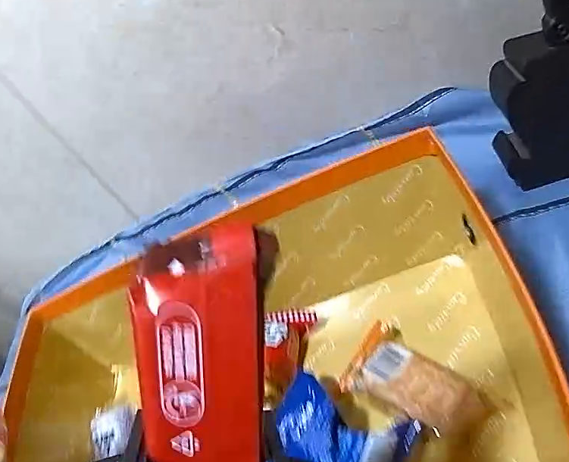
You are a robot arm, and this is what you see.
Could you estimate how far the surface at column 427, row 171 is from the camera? 0.282 m
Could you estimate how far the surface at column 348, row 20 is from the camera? 0.347 m
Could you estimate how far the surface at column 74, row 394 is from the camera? 0.340 m
